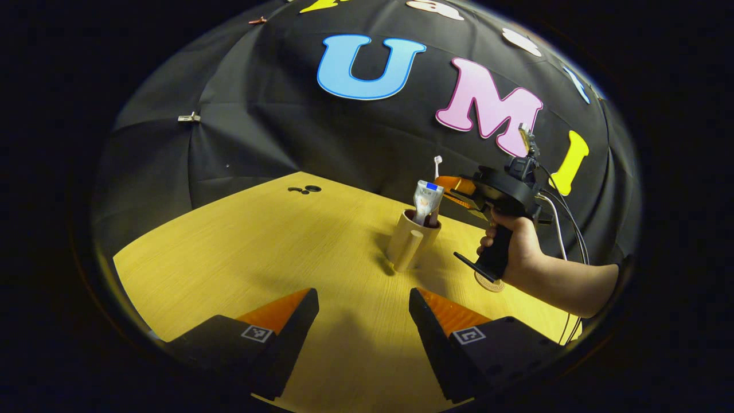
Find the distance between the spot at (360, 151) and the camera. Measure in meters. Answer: About 0.564 meters from the camera.
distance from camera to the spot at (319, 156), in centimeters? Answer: Around 61.1 centimeters.
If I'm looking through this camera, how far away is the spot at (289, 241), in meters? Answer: Somewhere near 0.314 meters.
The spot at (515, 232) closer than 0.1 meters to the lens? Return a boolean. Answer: False
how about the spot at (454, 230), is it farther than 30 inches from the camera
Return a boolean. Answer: False
